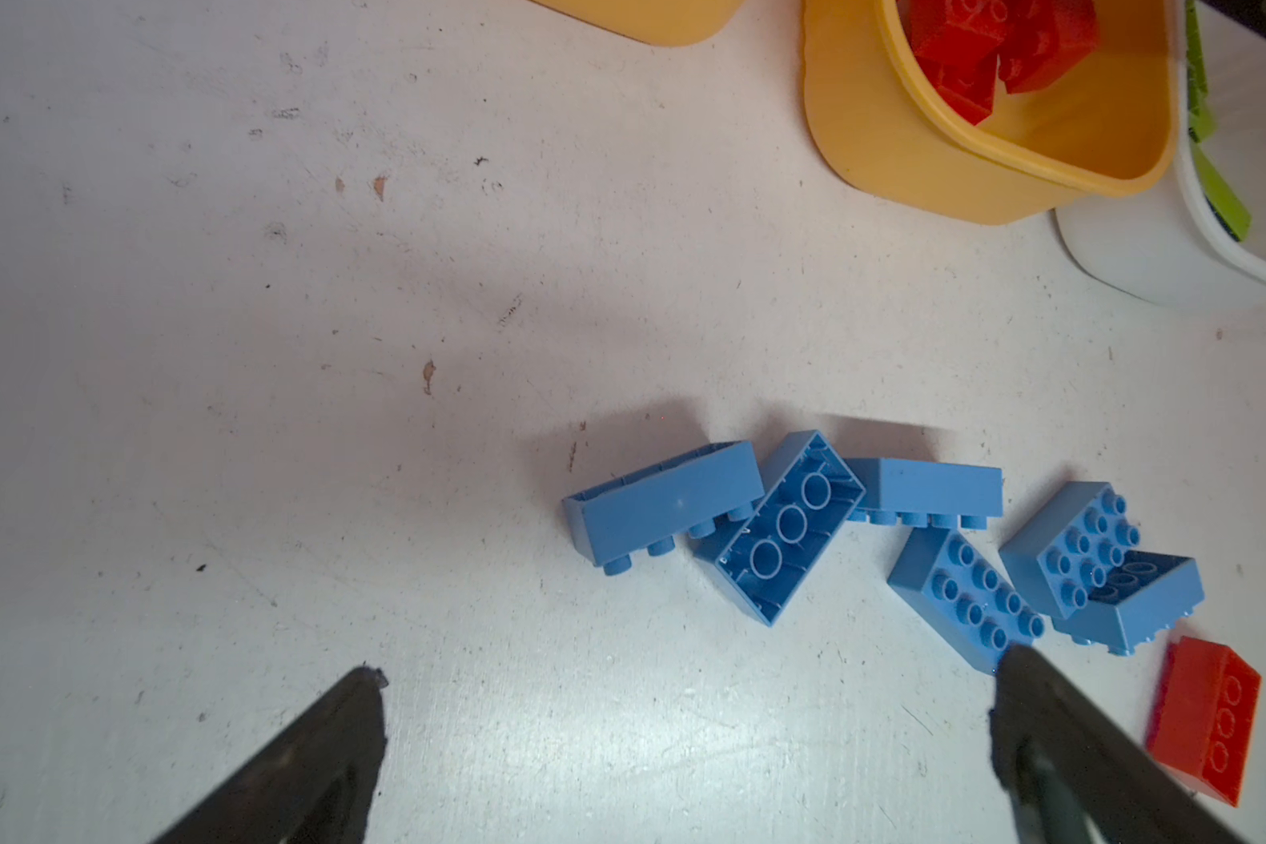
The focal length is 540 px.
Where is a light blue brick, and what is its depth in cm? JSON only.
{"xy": [918, 492], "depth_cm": 21.0}
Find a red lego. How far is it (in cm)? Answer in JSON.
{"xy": [1207, 702], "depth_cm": 26.8}
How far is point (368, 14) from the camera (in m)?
0.192
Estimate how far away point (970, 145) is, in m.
0.193
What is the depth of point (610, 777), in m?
0.190
